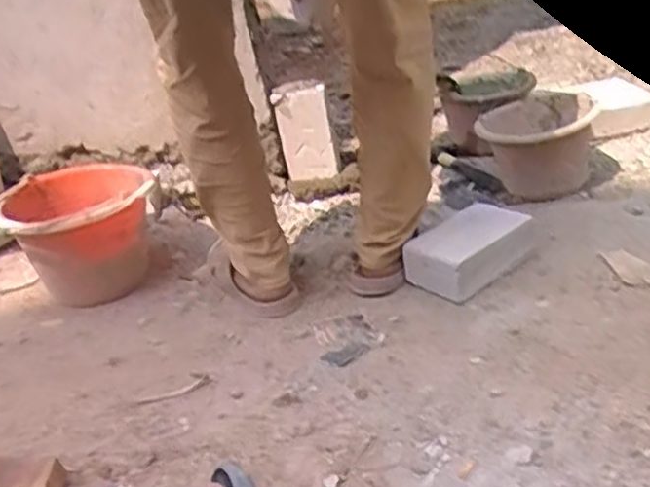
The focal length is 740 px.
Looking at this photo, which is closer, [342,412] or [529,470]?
[529,470]

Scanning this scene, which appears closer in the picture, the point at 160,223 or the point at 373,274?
the point at 373,274

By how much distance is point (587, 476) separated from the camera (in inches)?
33.44

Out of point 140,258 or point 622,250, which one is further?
point 140,258

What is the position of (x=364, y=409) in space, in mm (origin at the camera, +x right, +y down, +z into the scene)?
(55, 231, 1019)

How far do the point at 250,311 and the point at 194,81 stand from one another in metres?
0.422

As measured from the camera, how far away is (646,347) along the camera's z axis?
1051 mm

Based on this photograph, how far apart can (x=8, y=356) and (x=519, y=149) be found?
3.475 ft

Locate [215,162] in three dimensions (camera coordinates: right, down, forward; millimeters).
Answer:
(-169, -126, 1144)

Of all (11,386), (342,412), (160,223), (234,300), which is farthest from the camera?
(160,223)

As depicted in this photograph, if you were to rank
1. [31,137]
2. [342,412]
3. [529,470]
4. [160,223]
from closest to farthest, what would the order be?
[529,470] → [342,412] → [160,223] → [31,137]

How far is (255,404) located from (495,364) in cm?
34.7

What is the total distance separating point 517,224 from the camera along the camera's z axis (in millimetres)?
1253

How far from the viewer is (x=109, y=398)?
109.9 cm

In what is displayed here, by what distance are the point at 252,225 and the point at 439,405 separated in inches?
16.98

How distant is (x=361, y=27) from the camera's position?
3.151ft

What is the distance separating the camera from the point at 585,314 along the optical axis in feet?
3.730

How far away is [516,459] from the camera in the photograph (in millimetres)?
889

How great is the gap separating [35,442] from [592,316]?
83.9 cm

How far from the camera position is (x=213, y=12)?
0.958 m

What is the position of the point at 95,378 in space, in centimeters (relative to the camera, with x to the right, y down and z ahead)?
(-36.1, 21.2, 115.3)

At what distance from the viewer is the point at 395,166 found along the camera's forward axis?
3.789 ft

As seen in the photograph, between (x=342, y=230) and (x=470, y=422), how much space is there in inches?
25.17
